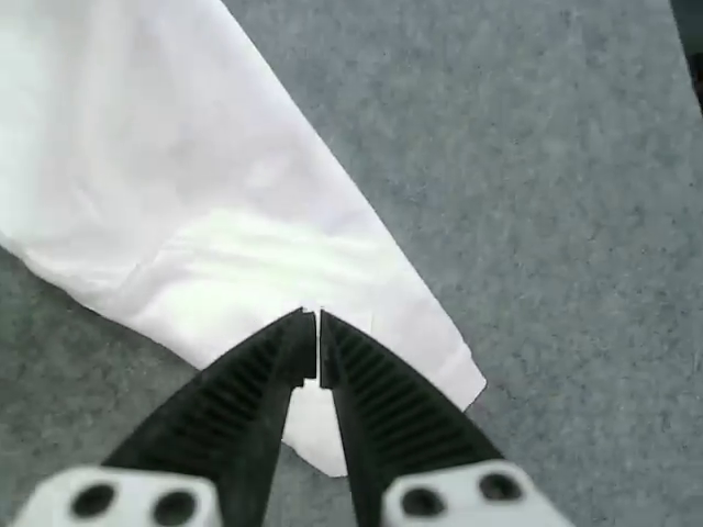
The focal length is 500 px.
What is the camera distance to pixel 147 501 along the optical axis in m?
0.072

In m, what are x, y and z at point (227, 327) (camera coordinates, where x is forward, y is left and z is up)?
(0.249, 0.058, -0.035)

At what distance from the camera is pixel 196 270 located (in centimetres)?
24.3

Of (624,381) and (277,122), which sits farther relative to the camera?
(624,381)

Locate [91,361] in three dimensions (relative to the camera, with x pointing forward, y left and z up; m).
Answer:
(0.235, 0.118, -0.049)

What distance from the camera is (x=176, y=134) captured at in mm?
239

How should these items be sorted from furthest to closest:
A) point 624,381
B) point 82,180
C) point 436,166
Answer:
1. point 624,381
2. point 436,166
3. point 82,180

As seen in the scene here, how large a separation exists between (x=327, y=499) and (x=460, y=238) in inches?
6.27

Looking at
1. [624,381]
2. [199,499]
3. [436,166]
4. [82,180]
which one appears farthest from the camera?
[624,381]

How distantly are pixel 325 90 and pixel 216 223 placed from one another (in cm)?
8.8

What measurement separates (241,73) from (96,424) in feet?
0.596

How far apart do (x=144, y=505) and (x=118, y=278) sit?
0.562 feet

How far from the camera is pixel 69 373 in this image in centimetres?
23.2

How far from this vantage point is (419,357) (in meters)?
0.273

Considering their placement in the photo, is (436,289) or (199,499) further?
(436,289)

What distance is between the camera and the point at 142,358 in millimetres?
241

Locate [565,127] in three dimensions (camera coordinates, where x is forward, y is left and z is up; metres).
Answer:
(0.297, -0.130, 0.076)

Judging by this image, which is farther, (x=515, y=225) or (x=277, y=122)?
(x=515, y=225)

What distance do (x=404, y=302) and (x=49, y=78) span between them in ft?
0.657

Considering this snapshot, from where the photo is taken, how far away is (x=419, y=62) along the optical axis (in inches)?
10.66

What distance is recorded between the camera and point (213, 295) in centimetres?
24.6

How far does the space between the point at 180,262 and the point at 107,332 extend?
46mm

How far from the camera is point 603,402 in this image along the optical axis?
314 mm
